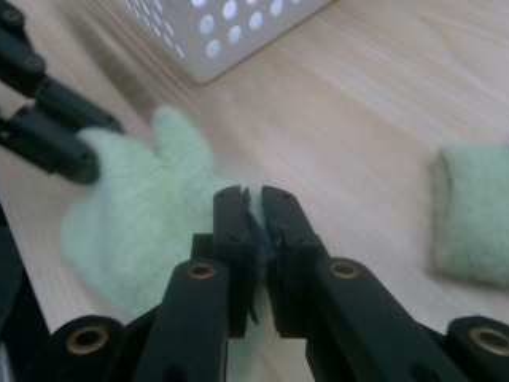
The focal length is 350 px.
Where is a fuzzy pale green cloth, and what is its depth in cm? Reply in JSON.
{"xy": [493, 234], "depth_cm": 12.0}
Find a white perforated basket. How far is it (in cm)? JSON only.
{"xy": [209, 31], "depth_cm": 18.2}
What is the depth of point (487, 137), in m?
0.15
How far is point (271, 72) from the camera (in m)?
0.20
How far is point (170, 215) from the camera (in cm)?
10.7
